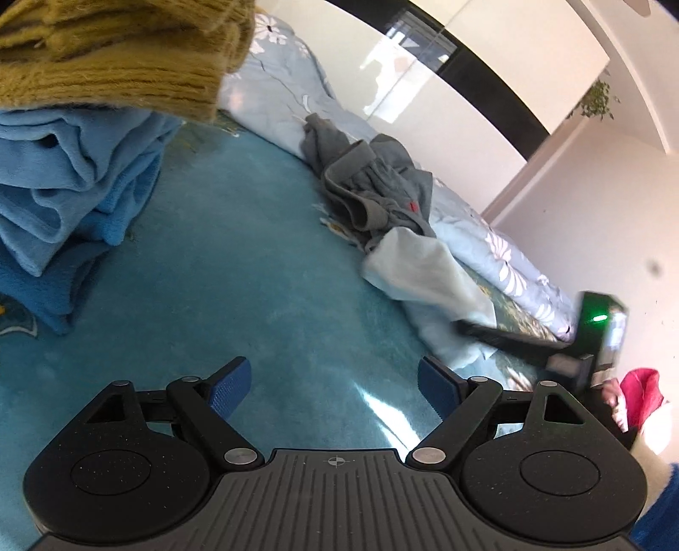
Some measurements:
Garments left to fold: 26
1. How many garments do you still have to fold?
I still have 26 garments to fold.
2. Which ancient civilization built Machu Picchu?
Machu Picchu was built by the Inca civilization.
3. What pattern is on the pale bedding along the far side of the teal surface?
The pale bedding has a pattern of white flowers.
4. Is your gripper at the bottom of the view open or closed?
It is open.
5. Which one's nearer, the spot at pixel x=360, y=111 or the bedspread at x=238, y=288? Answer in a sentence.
Of the bedspread at x=238, y=288 and the spot at pixel x=360, y=111, the one nearer the lens is the bedspread at x=238, y=288.
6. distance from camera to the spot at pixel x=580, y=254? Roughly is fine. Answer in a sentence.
The spot at pixel x=580, y=254 is at a depth of 2.22 m.
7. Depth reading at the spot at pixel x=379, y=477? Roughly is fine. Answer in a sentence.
Looking through the camera, the spot at pixel x=379, y=477 is about 0.05 m away.
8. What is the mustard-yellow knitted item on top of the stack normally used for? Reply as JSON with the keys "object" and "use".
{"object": "mustard-yellow knitted item", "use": "keeping someone warm"}
